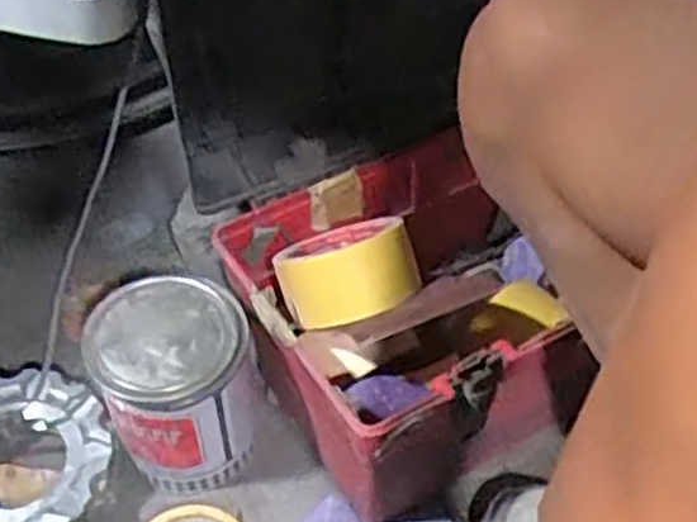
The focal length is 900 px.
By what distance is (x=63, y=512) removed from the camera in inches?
23.21

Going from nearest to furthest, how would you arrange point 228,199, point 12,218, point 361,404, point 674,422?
point 674,422
point 361,404
point 228,199
point 12,218

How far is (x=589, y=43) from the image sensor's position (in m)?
0.391

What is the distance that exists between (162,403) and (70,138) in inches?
14.79

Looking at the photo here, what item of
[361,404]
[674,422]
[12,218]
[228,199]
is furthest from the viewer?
[12,218]

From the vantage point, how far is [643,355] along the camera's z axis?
0.872 ft

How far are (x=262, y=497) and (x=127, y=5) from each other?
350mm

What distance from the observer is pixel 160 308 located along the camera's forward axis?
591 millimetres

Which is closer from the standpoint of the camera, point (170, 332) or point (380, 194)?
point (170, 332)

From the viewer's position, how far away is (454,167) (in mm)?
693

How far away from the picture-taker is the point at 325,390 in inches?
20.89

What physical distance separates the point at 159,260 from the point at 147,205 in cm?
4.9

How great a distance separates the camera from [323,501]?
641mm

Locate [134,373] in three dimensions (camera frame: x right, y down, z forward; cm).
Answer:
(-13.3, 7.0, 56.0)

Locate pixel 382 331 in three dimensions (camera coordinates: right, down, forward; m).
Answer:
(0.021, 0.043, 0.553)

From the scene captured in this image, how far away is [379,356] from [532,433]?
14.6 centimetres

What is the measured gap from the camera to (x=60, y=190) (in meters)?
0.826

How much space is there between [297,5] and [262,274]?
18.9 cm

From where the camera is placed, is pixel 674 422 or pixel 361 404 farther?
pixel 361 404

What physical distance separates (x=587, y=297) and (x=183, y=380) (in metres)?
0.259

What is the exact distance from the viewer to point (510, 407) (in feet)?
2.167

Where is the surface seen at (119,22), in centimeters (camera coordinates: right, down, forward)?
(-13.2, -13.8, 51.7)

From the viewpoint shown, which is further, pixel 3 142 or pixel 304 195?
pixel 3 142
